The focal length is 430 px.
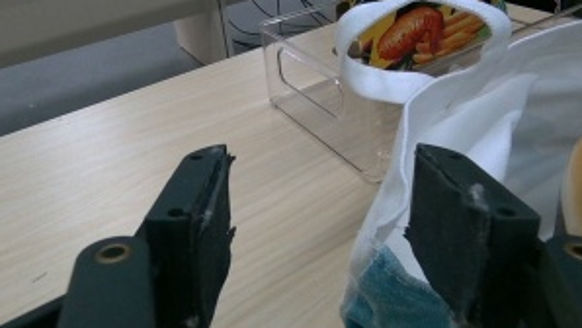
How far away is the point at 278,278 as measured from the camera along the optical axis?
0.823ft

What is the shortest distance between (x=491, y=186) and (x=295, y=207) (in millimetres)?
217

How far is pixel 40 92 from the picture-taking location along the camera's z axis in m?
1.833

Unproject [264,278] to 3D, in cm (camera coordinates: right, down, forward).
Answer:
(-1.5, 6.7, 25.1)

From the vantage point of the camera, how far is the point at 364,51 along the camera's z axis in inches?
15.01

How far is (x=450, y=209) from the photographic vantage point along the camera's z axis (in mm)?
83

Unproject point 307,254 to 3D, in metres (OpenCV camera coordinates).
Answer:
(0.010, 0.055, 0.263)

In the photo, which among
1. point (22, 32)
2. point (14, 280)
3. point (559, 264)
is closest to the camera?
point (559, 264)

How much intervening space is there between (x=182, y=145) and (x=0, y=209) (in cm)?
14.1

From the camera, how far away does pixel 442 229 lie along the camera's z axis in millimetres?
87

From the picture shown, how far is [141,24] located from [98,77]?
1.889 ft

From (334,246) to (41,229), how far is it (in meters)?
0.202

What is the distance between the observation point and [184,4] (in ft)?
4.979

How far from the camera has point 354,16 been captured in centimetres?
20.0

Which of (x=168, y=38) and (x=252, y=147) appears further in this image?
(x=168, y=38)

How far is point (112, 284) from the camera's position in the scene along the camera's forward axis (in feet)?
0.199

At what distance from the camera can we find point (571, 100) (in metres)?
0.246

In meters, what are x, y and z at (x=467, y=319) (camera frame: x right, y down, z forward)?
(0.032, 0.028, 0.078)

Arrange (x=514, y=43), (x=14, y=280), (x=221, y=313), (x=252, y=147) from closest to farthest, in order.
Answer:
(x=514, y=43)
(x=221, y=313)
(x=14, y=280)
(x=252, y=147)

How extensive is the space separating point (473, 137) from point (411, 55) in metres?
0.189

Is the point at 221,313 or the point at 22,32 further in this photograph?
the point at 22,32

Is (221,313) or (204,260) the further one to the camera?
(221,313)
